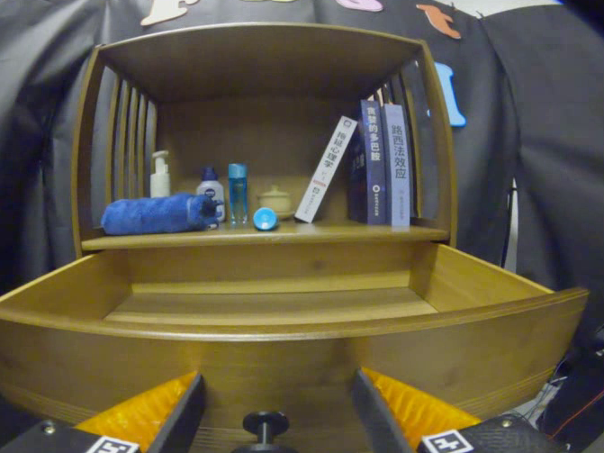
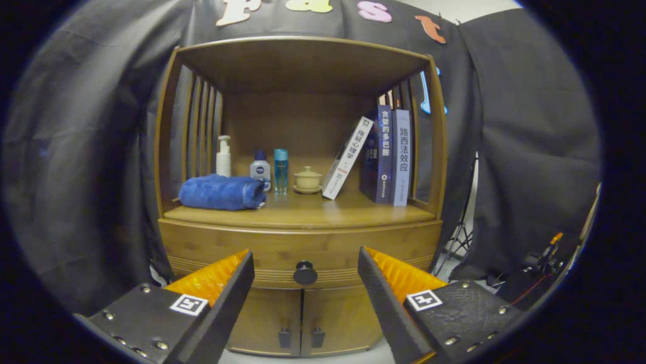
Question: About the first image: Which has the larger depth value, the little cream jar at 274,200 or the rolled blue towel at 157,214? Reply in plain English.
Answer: Of the little cream jar at 274,200 and the rolled blue towel at 157,214, the camera is farther from the little cream jar.

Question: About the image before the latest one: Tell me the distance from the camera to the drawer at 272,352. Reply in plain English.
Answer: The camera is separated from the drawer at 272,352 by 12.8 centimeters.

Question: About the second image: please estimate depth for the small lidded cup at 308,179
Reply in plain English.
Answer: The small lidded cup at 308,179 has a depth from the camera of 57.7 centimeters.

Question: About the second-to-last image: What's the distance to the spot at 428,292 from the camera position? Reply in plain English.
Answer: From the lens, the spot at 428,292 is about 42.2 centimeters away.

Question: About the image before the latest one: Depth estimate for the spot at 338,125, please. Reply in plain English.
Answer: The spot at 338,125 lies at roughly 55.1 centimeters from the camera.

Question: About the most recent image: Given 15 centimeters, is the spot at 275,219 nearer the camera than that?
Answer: No.

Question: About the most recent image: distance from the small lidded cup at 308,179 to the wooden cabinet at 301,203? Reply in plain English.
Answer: The distance of the small lidded cup at 308,179 from the wooden cabinet at 301,203 is about 12.3 centimeters.

